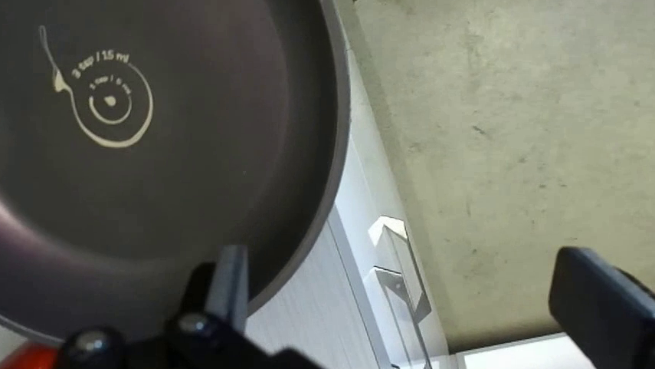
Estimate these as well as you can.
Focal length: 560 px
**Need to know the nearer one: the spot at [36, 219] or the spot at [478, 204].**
spot at [36, 219]

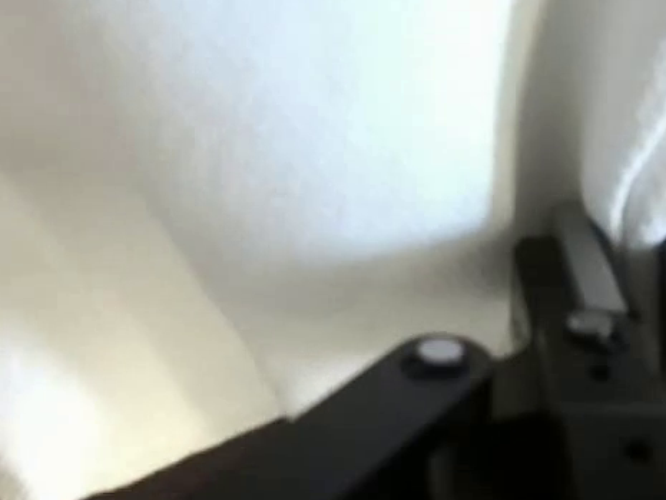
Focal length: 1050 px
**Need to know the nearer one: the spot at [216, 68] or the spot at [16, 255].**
spot at [216, 68]

